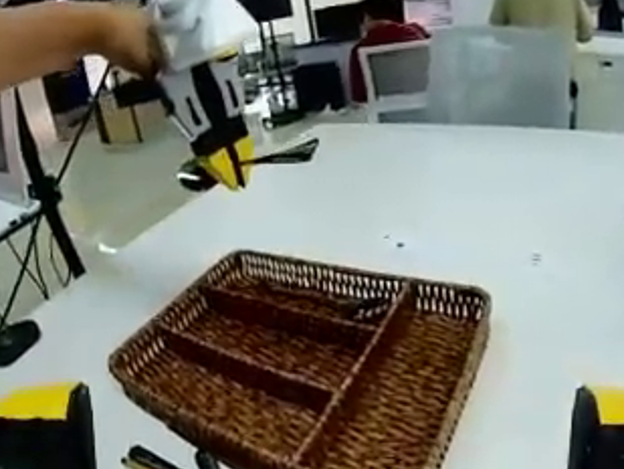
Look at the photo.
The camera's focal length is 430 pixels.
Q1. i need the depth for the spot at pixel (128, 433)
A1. 39.4 centimetres

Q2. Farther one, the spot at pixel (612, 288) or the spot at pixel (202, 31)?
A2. the spot at pixel (612, 288)

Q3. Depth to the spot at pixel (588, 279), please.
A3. 45.6 centimetres

